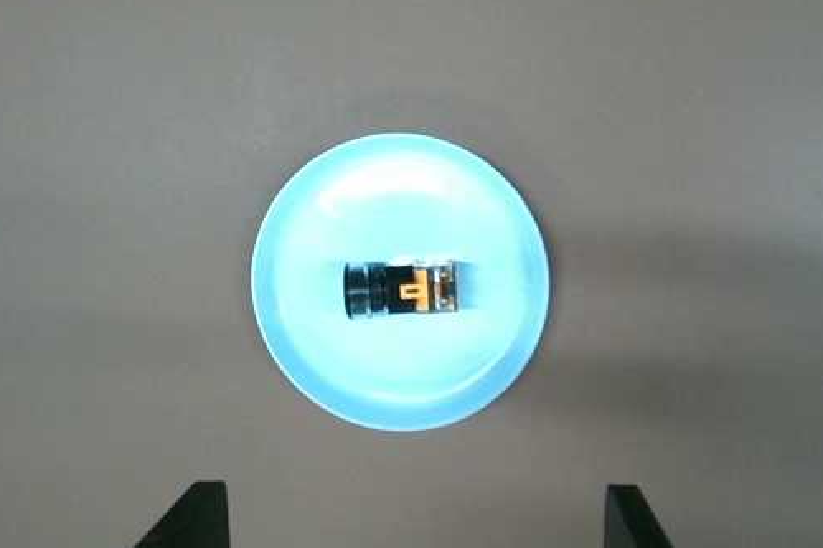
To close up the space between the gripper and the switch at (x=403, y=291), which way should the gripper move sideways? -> left
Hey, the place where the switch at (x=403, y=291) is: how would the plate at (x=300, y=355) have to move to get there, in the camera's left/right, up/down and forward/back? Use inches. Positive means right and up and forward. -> [2.7, 1.7, -1.6]
